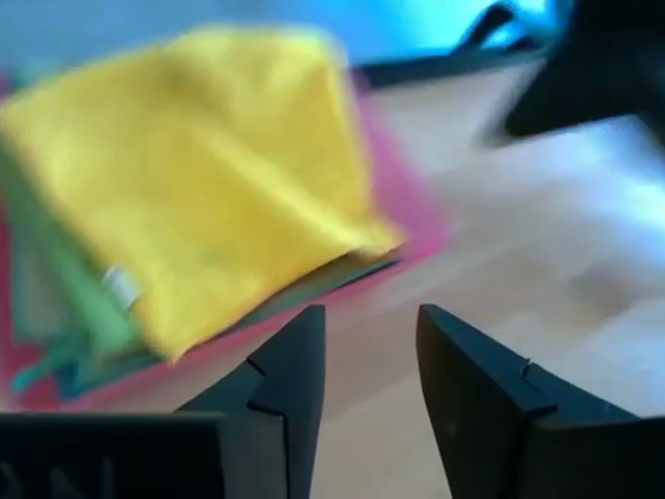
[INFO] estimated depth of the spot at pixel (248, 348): 11.2 inches
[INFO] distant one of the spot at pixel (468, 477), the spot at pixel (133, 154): the spot at pixel (133, 154)
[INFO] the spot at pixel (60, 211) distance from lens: 8.2 inches
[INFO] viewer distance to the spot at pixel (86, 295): 8.0 inches
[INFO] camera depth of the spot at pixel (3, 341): 9.6 inches
